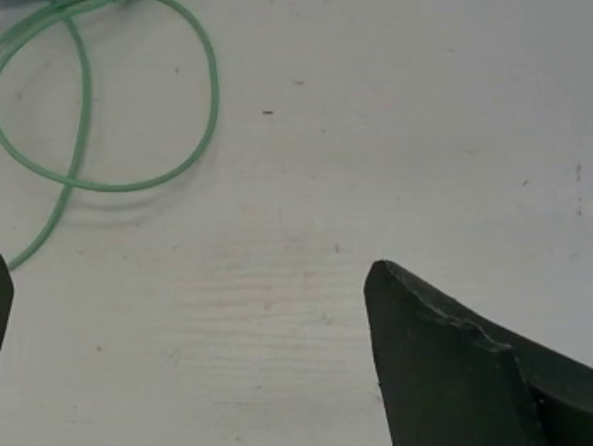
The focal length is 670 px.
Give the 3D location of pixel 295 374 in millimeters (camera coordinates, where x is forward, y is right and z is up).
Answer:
(289, -1, -64)

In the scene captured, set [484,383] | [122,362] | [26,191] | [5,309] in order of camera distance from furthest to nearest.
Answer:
[26,191]
[122,362]
[5,309]
[484,383]

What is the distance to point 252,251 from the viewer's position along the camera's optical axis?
303mm

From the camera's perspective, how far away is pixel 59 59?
331 millimetres

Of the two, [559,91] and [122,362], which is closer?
[122,362]

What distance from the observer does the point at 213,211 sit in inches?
12.14

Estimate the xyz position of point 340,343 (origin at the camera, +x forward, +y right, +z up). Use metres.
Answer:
(0.292, 0.018, -0.051)

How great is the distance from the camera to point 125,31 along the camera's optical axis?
0.33 meters

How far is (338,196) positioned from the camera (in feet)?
1.02

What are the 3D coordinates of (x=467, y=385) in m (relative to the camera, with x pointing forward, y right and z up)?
(0.098, 0.023, -0.023)

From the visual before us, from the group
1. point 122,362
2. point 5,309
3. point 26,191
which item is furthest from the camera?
point 26,191

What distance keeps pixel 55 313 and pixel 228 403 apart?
0.291 feet

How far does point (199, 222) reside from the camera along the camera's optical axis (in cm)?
30.7

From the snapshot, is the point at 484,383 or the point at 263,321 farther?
the point at 263,321

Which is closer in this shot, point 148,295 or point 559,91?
point 148,295

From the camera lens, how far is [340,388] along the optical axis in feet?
0.94

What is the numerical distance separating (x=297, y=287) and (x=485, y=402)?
0.686 ft

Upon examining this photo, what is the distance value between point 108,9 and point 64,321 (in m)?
0.16

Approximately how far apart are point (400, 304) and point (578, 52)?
24.5 cm

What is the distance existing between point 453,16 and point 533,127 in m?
0.07

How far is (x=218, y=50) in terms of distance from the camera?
33.1 centimetres

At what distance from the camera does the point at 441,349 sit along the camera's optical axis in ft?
0.35

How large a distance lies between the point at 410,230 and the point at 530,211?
0.05m
